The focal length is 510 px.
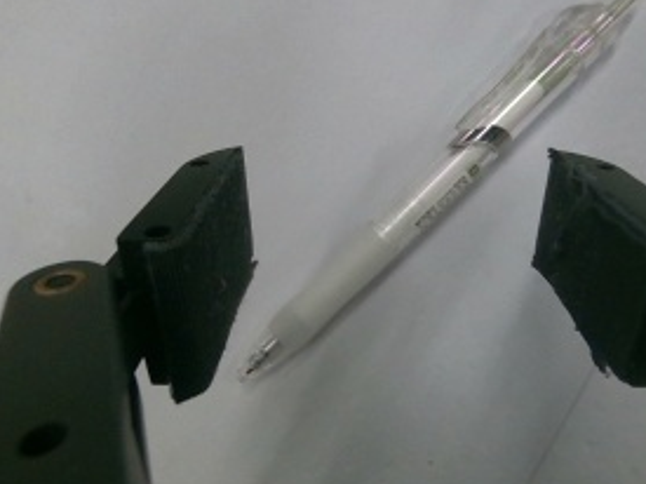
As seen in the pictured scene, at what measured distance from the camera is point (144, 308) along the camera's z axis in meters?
0.082

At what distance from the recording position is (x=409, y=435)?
134mm

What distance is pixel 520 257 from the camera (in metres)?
0.133

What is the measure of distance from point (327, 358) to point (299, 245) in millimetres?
32

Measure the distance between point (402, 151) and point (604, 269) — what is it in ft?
0.232

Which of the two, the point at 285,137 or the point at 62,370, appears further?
the point at 285,137

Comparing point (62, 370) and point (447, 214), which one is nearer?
point (62, 370)

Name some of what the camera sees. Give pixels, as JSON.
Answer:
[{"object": "clear pen", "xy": [452, 170]}]

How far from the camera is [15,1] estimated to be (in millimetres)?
179

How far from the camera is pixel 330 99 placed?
0.492ft

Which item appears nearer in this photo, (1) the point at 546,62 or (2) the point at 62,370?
(2) the point at 62,370

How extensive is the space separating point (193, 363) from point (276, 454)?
6.7 cm

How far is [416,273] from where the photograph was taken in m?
0.139

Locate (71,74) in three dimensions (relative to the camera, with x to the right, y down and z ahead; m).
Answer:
(-0.081, -0.054, 0.170)

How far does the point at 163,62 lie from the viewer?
0.163m

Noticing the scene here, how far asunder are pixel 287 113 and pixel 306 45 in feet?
0.072

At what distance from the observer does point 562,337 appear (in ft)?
0.421

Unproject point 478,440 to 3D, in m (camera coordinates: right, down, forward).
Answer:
(0.040, 0.051, 0.130)
